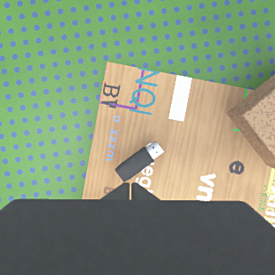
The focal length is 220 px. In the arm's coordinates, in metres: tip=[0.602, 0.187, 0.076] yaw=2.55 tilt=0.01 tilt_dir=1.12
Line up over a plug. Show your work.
Plug: at (138, 161)
Where the gripper would land: (130, 163)
Error right in the image ≈ 0.008 m
Error up in the image ≈ 0.002 m
Image right, in the arm's axes = (cos(yaw), sin(yaw)) = (cos(2.55), sin(2.55)) = (-0.830, 0.558)
Image up, in the arm's axes = (-sin(yaw), cos(yaw)) = (-0.558, -0.830)
Move = error right * image right + error up * image up = 0.008 * (-0.830, 0.558) + 0.002 * (-0.558, -0.830) = (-0.008, 0.003) m
Target = tip + move = (0.602, 0.187) + (-0.008, 0.003) = (0.594, 0.190) m
Length of the move = sqrt((-0.008)^2 + 0.003^2) = 0.009 m
Lined up already (within 0.02 m)? 0.009 < 0.02, so yes
